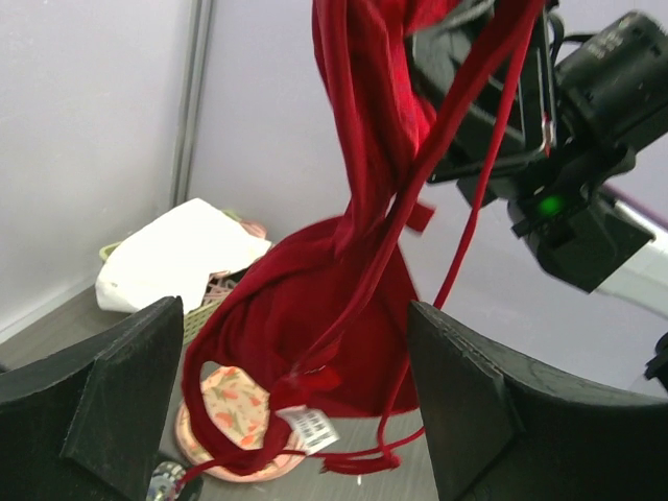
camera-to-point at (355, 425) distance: 718 mm
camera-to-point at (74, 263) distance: 754 mm
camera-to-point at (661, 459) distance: 51 mm
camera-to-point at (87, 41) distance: 588 mm
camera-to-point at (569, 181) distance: 299 mm
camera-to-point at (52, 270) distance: 713 mm
